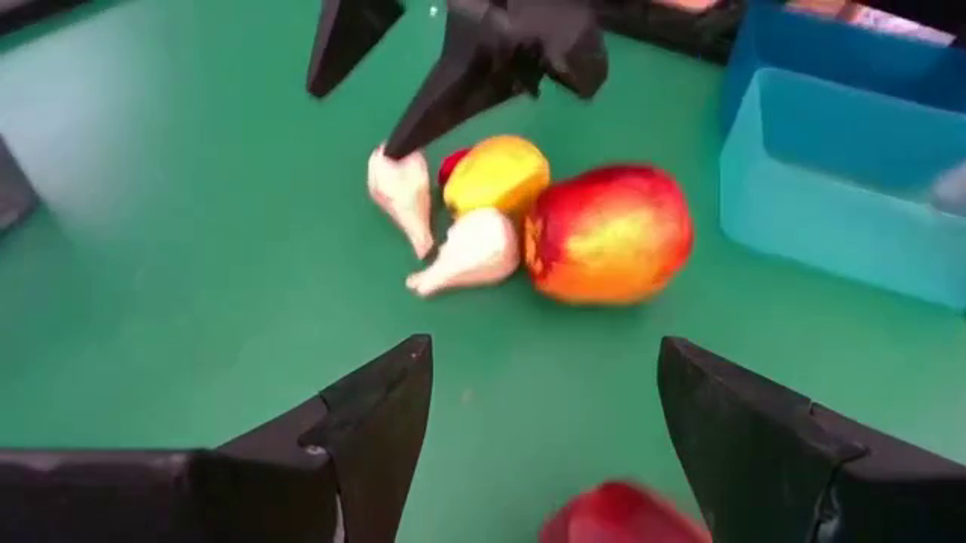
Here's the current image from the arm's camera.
the red-and-yellow round fruit at (609, 231) breadth	8.3cm
measured depth of the red-and-yellow round fruit at (609, 231)	23.3cm
